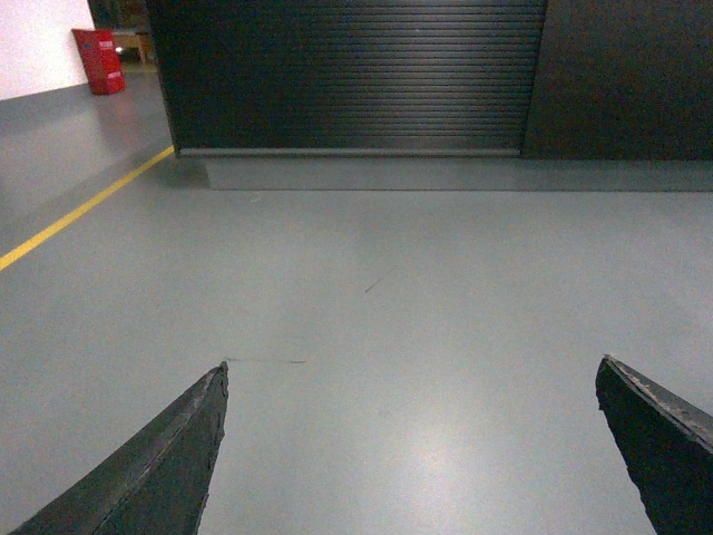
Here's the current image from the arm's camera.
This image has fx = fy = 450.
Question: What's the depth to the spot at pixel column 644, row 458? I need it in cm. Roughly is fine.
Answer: 8 centimeters.

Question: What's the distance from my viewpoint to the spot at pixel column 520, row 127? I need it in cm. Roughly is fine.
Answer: 165 centimeters.

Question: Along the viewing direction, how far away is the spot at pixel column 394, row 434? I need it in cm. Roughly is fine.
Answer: 81 centimeters.

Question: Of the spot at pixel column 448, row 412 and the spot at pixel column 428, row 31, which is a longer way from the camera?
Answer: The spot at pixel column 428, row 31.

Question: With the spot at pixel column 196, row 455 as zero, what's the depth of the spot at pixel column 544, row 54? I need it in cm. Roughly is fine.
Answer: 141 centimeters.

